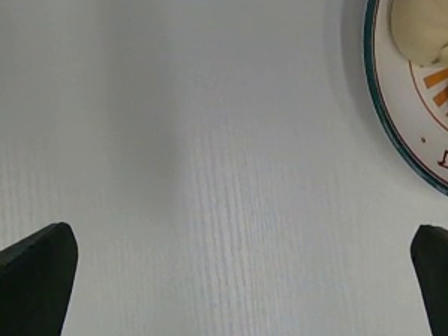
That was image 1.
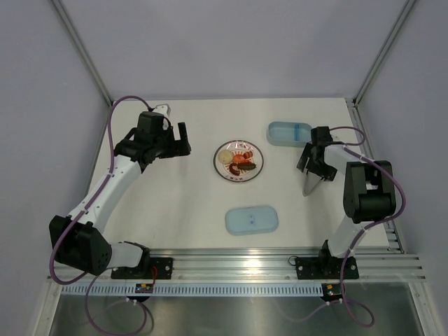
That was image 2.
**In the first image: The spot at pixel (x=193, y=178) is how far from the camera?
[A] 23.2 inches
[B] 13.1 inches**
[B]

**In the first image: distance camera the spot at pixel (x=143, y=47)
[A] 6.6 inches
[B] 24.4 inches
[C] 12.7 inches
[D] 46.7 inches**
[C]

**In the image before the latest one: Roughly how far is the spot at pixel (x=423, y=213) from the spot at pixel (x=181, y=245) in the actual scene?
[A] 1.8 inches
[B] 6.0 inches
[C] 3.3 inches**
[B]

